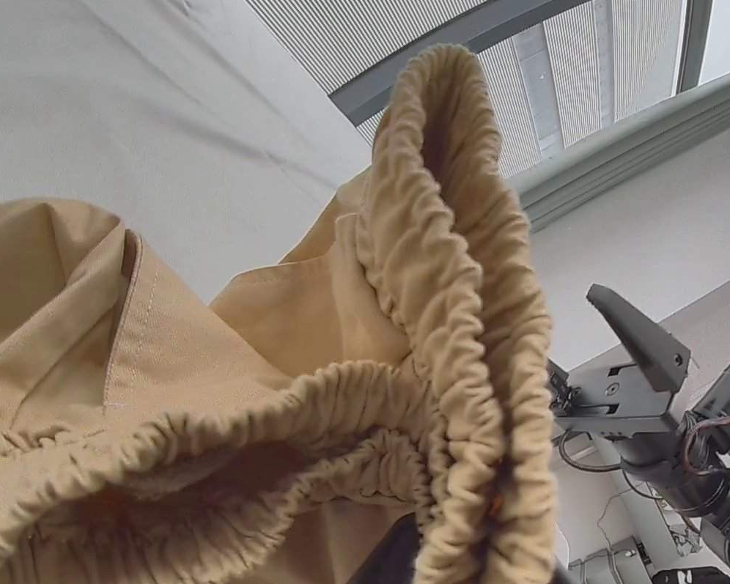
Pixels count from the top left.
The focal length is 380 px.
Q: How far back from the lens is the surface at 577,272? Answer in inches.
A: The surface at 577,272 sits about 67.9 in away.
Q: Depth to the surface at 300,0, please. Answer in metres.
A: Looks like 0.987 m.
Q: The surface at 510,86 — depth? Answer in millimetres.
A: Roughly 1282 mm from the viewpoint.
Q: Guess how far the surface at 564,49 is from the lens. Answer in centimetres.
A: Roughly 117.7 cm.
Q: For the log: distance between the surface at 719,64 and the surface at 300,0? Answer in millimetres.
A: Estimated: 2080 mm.
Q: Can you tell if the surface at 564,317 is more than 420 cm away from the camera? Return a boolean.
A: false
